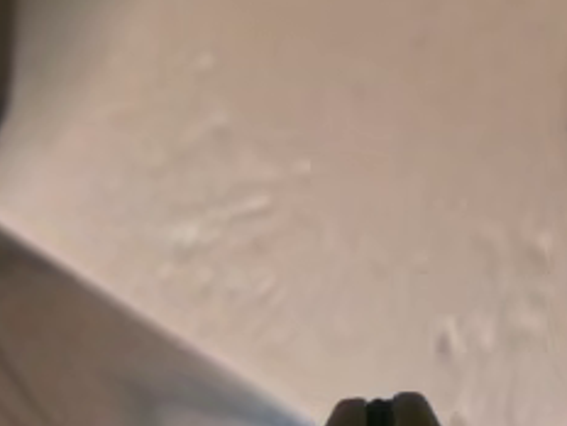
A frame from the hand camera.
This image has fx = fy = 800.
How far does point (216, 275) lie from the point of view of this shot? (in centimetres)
Approx. 17.7 cm.
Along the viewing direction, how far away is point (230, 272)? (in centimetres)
Approx. 17.4 cm.
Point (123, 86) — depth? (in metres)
Approx. 0.187 m.
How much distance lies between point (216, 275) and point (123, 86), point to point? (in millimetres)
Approx. 49 mm.
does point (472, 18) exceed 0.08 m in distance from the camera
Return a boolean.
True
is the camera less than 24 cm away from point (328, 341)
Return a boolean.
True
